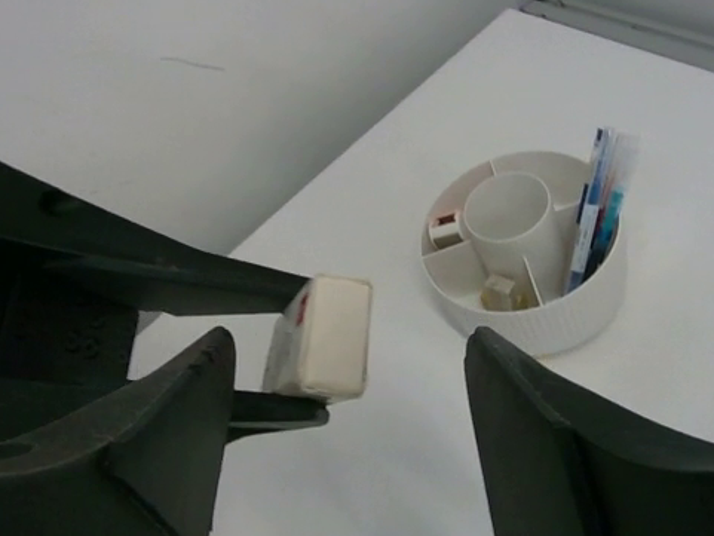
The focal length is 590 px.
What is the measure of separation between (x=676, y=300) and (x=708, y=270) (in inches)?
1.39

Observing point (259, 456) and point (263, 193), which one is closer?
point (259, 456)

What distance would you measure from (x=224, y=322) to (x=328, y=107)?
1.061 ft

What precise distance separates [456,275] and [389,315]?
11.7cm

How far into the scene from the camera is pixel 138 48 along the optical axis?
0.612m

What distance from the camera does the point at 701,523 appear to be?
52mm

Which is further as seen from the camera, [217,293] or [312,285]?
[217,293]

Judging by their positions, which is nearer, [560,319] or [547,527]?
[547,527]

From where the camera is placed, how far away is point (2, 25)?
53.7cm

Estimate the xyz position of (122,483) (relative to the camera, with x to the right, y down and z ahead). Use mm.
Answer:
(-32, 29, 79)

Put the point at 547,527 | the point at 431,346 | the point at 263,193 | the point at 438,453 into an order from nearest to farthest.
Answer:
the point at 547,527
the point at 438,453
the point at 431,346
the point at 263,193

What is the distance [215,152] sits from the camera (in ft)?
2.374

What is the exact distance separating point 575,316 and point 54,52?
0.544 m

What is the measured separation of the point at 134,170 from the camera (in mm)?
681

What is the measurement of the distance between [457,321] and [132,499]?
40.4 centimetres

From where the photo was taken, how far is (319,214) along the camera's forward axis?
26.18 inches

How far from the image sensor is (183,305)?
187mm

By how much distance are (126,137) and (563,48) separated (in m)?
0.502

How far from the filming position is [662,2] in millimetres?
621

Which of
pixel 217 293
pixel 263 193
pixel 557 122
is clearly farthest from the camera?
pixel 263 193

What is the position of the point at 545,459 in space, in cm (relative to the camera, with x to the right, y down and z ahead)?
(2.9, 3.0, 9.1)

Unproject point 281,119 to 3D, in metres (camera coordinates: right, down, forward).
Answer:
(-0.098, -0.191, 0.747)

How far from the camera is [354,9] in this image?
71.7 centimetres
